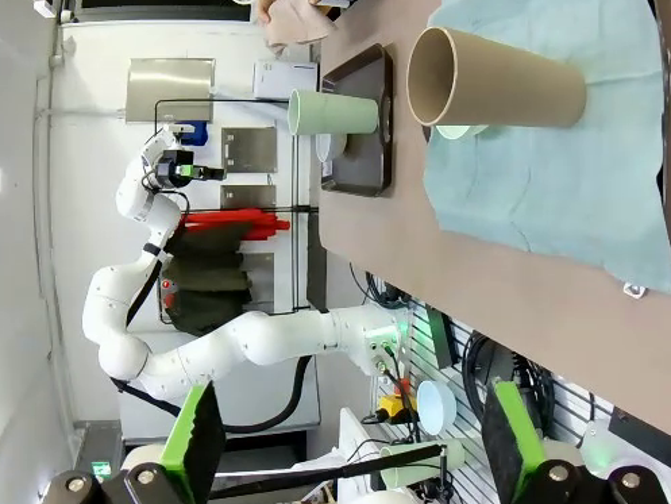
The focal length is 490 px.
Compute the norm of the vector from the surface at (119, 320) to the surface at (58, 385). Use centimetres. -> 382 centimetres
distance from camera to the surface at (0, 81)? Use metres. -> 2.64 metres
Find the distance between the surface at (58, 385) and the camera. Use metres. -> 4.00 metres
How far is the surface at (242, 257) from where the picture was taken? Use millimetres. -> 4560 millimetres
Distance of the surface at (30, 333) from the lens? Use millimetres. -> 3415 millimetres
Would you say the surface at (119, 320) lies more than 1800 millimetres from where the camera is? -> no
